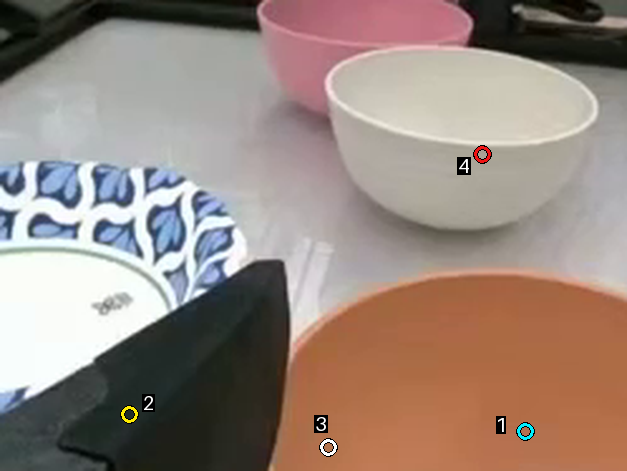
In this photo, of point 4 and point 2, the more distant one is point 4.
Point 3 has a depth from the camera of 25.0 centimetres.
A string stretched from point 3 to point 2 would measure 18.8 centimetres.
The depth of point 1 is 28.9 centimetres.
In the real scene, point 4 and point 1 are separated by 15.0 centimetres, point to point.
